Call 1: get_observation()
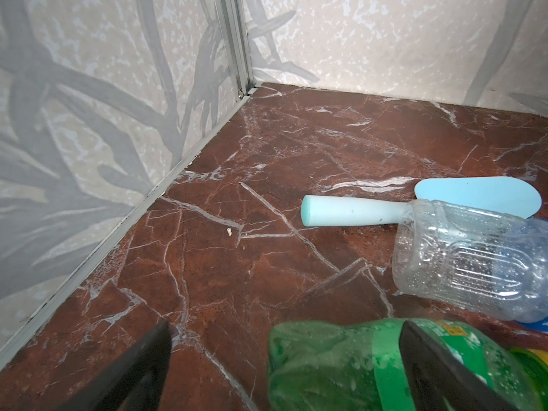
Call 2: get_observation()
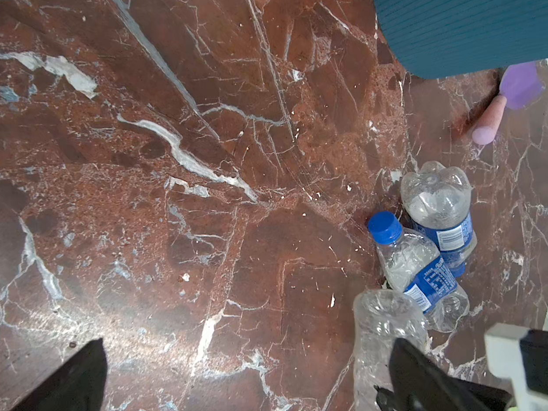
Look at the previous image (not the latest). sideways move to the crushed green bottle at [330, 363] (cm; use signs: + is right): +2
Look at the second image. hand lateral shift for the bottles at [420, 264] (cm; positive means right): +19
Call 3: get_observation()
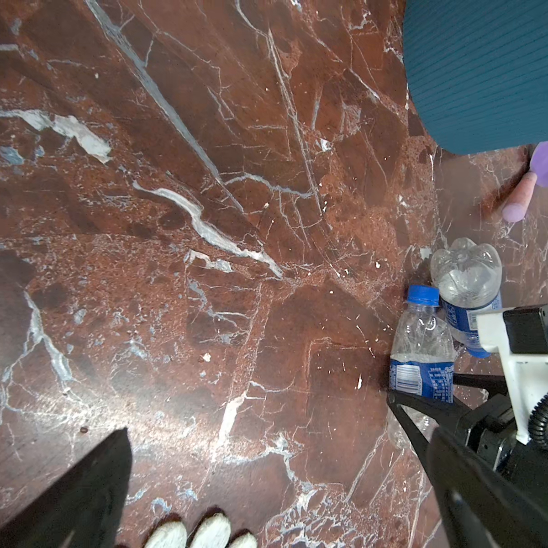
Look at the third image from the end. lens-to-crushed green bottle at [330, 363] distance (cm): 10
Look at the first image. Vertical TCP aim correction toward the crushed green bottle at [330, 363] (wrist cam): down
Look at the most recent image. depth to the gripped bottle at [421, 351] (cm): 31
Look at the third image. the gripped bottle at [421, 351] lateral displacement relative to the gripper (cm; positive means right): +15
